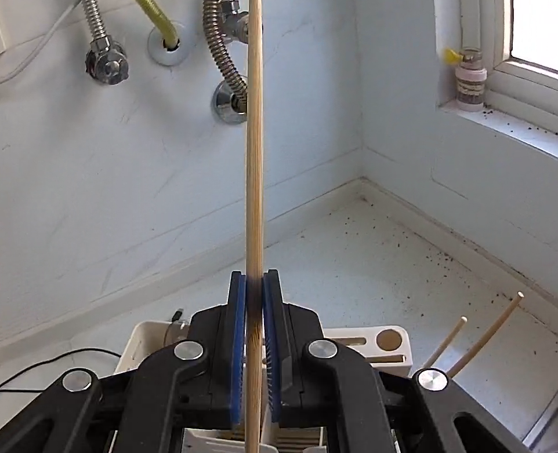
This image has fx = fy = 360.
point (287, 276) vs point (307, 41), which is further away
Point (287, 276).
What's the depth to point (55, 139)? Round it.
13 inches.
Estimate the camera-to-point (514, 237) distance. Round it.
16 inches.
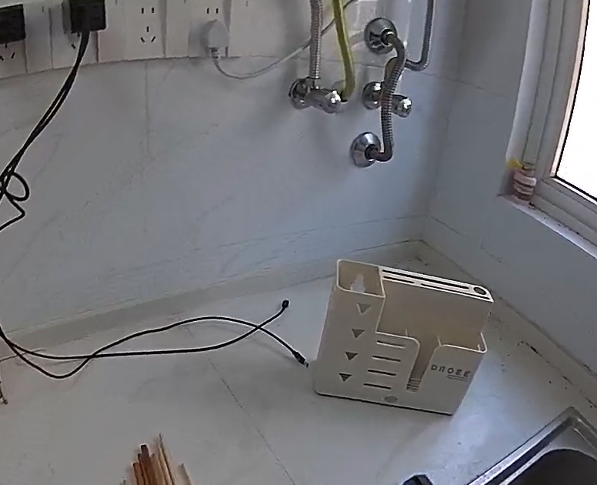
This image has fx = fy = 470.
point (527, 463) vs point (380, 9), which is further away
Point (380, 9).
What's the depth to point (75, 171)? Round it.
22 inches.
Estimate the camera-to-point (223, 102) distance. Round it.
25 inches.
